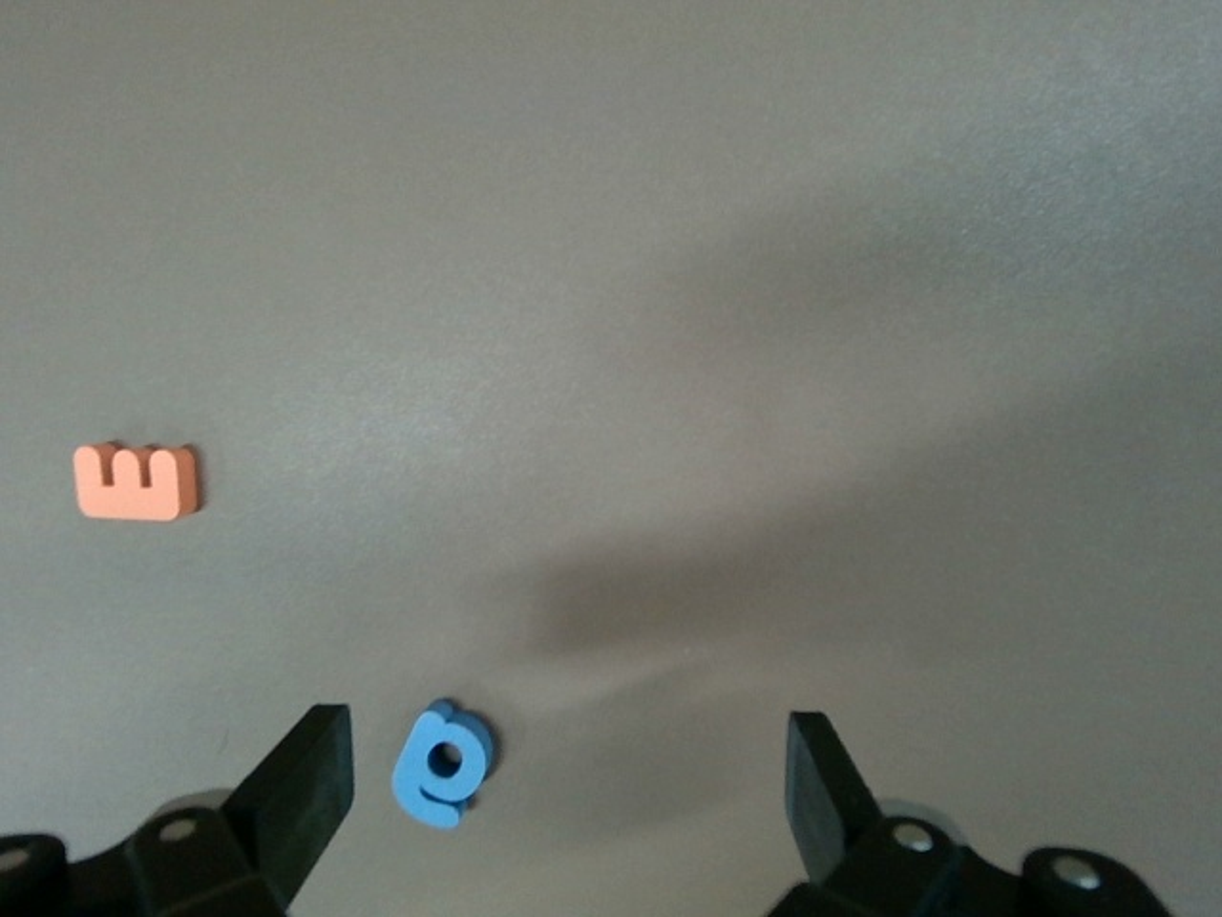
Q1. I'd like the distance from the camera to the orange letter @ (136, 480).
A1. 20.4 centimetres

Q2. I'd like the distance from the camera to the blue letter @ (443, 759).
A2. 21.2 centimetres

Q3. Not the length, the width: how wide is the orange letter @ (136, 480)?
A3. 2.0 centimetres

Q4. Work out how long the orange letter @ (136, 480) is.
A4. 3.4 centimetres

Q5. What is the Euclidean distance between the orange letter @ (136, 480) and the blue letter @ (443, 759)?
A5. 11.6 centimetres

